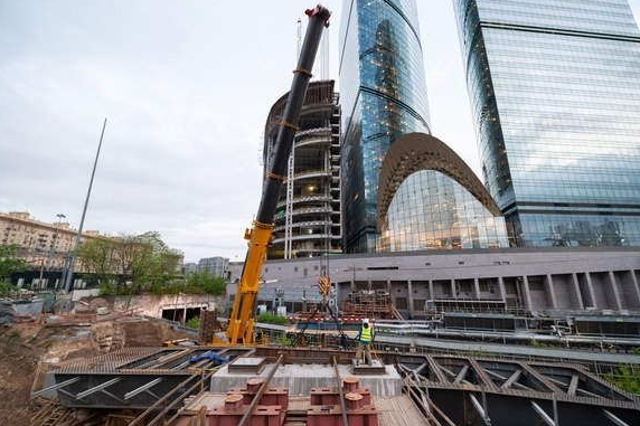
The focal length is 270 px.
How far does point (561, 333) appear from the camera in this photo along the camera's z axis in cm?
2194

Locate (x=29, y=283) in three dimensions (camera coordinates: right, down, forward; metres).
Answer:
(-64.07, 15.61, 61.33)

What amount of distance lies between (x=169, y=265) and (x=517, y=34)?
10830 centimetres

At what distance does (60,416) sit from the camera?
12602 mm

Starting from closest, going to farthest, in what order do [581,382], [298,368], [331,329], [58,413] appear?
1. [298,368]
2. [581,382]
3. [58,413]
4. [331,329]

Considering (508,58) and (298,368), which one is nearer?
(298,368)

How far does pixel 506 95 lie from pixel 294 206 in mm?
63101

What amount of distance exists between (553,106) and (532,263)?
173 ft

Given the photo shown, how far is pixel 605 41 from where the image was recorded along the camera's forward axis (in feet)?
247

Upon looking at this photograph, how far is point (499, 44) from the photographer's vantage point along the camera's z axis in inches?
2978

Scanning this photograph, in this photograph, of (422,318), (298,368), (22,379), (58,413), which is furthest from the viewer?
(422,318)

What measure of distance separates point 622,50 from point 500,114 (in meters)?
43.4

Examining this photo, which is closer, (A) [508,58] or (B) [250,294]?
(B) [250,294]

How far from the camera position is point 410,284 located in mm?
42972

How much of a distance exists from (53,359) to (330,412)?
2262cm

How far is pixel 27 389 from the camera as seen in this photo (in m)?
15.8

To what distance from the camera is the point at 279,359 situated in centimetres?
861

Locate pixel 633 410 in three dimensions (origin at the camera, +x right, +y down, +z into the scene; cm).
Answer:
(862, 543, 715)

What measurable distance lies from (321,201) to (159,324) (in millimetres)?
43128

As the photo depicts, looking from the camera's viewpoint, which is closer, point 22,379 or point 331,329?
point 22,379

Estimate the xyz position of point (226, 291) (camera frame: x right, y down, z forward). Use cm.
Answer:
(-1784, 1506, 5224)

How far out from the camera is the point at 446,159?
187ft

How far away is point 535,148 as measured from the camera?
2576 inches
